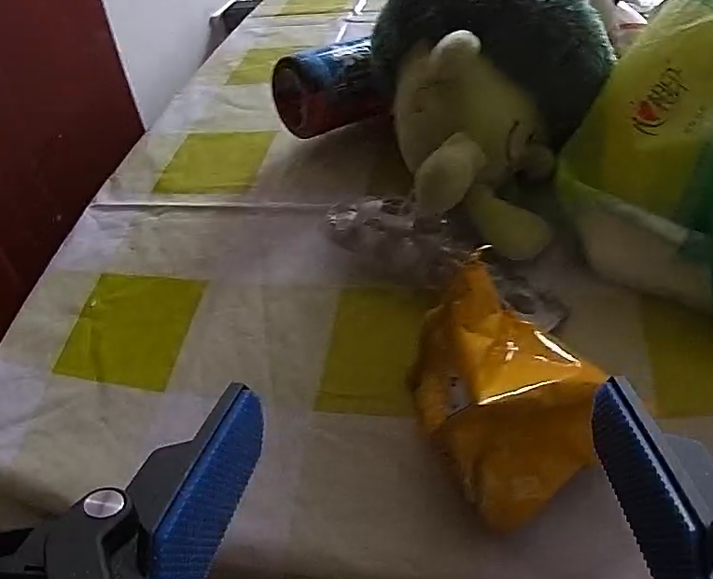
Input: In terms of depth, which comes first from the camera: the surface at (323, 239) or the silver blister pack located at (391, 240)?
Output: the silver blister pack located at (391, 240)
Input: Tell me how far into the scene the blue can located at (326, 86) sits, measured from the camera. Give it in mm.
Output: 251 millimetres
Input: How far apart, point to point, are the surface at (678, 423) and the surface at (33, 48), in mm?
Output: 355 millimetres
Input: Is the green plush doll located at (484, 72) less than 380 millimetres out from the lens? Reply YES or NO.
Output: YES
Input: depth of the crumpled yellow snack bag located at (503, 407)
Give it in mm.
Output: 128 millimetres
